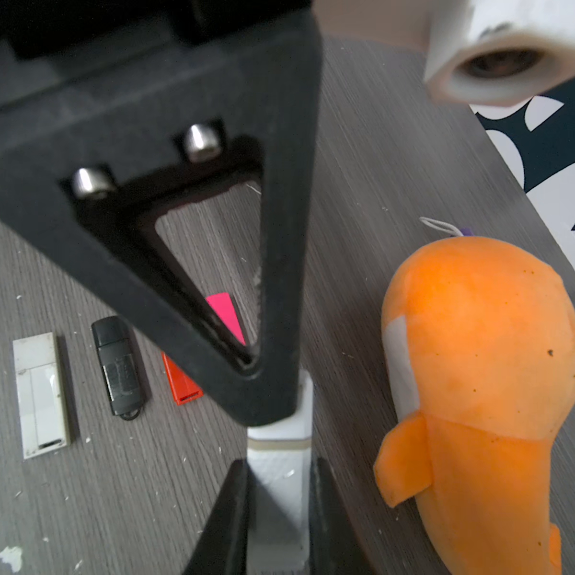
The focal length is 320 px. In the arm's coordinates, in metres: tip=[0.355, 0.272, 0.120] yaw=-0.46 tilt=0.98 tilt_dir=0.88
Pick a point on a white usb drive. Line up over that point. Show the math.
White usb drive: at (282, 448)
Where the gripper would land: (284, 474)
Offset right in the picture ≈ -0.004 m
Offset up in the picture ≈ 0.006 m
Picture right, in the arm's axes = (cos(yaw), sin(yaw)) = (cos(-0.46), sin(-0.46)) = (0.896, -0.444)
Picture up, in the arm's axes = (-sin(yaw), cos(yaw)) = (0.444, 0.896)
Move = offset right × picture right + offset up × picture up = -0.004 × (0.896, -0.444) + 0.006 × (0.444, 0.896) = (-0.001, 0.007) m
Target = tip + move = (0.355, 0.272) + (-0.001, 0.007) = (0.354, 0.279) m
Distance to move = √((-0.001)² + 0.007²) = 0.007 m
Already lined up (within 0.02 m)? 0.007 < 0.02, so yes
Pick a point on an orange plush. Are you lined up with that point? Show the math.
Orange plush: at (481, 359)
Where the gripper would land: (284, 474)
Offset right in the picture ≈ 0.109 m
Offset up in the picture ≈ 0.047 m
Picture right, in the arm's axes = (cos(yaw), sin(yaw)) = (cos(-0.46), sin(-0.46)) = (0.896, -0.444)
Picture up, in the arm's axes = (-sin(yaw), cos(yaw)) = (0.444, 0.896)
Move = offset right × picture right + offset up × picture up = 0.109 × (0.896, -0.444) + 0.047 × (0.444, 0.896) = (0.119, -0.006) m
Target = tip + move = (0.355, 0.272) + (0.119, -0.006) = (0.474, 0.266) m
Distance to move = √(0.119² + (-0.006)²) = 0.119 m
Lined up (within 0.02 m)? 0.119 ≥ 0.02, so no
